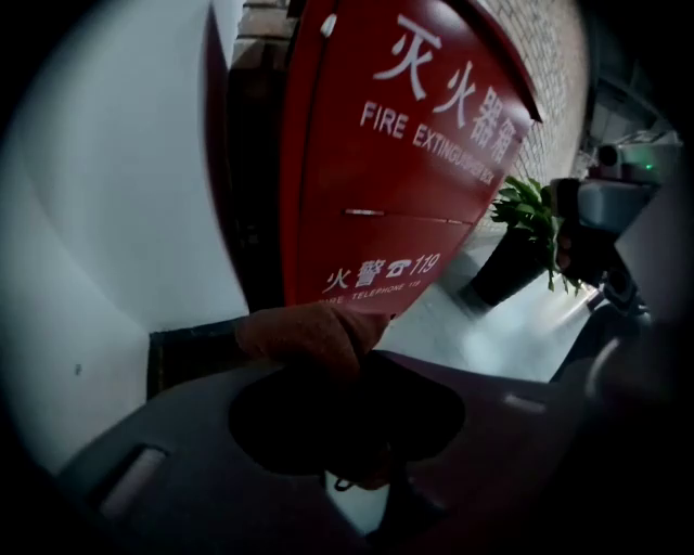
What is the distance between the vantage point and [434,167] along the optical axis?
0.139 m

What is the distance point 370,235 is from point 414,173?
0.267 ft

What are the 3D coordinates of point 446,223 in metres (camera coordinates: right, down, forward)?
(0.152, -0.075, 0.221)

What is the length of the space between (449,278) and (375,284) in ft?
2.173

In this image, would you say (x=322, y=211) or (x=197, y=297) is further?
(x=197, y=297)

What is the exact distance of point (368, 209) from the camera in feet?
0.514

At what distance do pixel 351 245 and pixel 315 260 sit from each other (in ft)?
0.151

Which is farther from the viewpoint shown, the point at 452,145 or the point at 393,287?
the point at 393,287

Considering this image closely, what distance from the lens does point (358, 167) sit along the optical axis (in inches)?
4.70

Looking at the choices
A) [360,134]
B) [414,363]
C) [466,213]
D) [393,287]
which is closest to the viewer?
[414,363]

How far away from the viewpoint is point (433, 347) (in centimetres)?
50.1

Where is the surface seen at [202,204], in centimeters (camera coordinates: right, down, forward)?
(-12.6, -6.0, 11.0)

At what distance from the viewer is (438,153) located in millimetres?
127

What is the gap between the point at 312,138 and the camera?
0.092 m

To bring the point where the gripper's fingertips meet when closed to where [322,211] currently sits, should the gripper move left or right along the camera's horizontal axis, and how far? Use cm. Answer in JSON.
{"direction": "left", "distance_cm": 2.9}

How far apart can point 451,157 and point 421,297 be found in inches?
22.82

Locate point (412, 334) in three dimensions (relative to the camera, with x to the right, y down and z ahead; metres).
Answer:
(0.228, 0.211, 0.519)

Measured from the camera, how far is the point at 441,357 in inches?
18.97

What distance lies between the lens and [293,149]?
93 mm

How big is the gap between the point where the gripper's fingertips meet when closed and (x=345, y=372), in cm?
2.5

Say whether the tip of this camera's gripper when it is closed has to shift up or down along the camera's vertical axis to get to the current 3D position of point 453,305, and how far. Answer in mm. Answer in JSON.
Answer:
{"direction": "down", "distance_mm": 89}

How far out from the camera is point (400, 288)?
1.106ft

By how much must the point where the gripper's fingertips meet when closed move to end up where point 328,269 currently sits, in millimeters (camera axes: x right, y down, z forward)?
(-31, -58, 94)

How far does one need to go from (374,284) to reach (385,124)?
0.227 metres

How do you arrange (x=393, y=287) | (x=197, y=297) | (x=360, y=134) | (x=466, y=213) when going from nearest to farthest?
(x=360, y=134), (x=197, y=297), (x=466, y=213), (x=393, y=287)

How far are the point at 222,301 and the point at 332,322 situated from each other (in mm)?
204

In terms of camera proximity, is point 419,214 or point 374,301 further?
point 374,301
